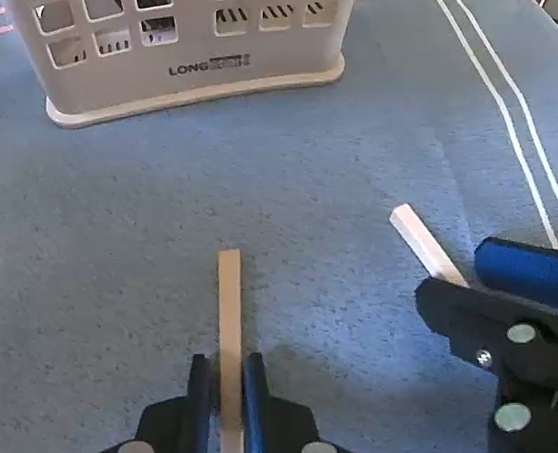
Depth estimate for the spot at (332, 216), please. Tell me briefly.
Roughly 0.157 m from the viewpoint.

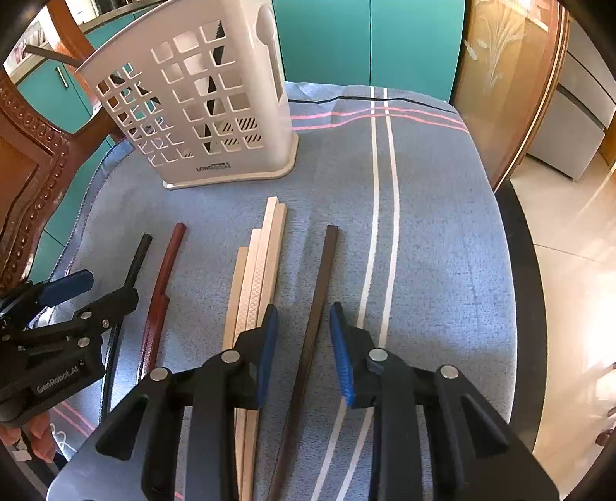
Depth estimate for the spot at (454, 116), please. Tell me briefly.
Roughly 0.183 m from the viewpoint.

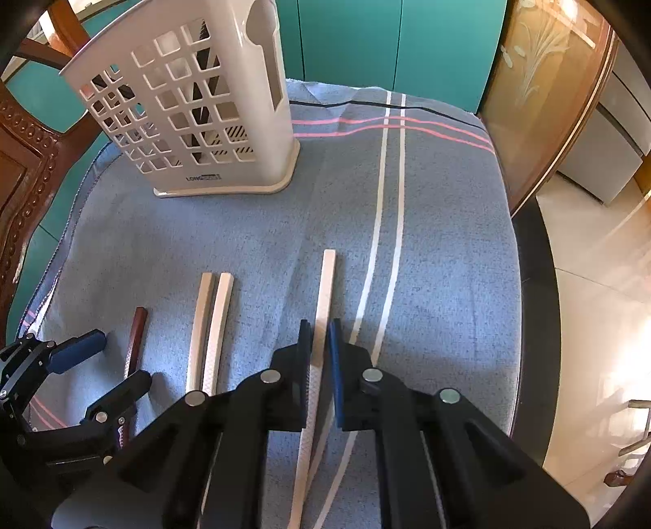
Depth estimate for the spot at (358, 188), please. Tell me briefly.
Roughly 0.159 m from the viewpoint.

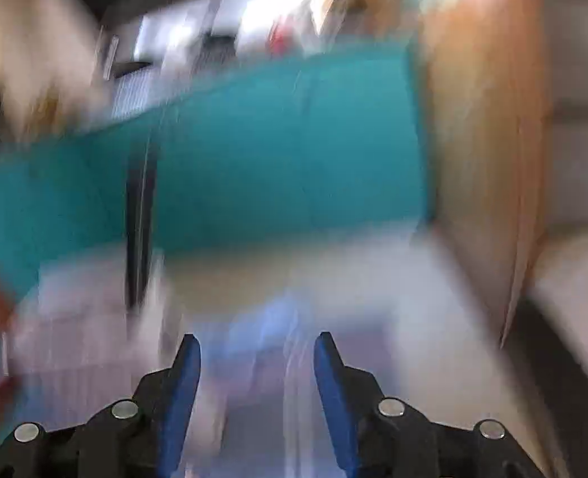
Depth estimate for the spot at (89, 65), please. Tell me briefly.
Roughly 1.331 m from the viewpoint.

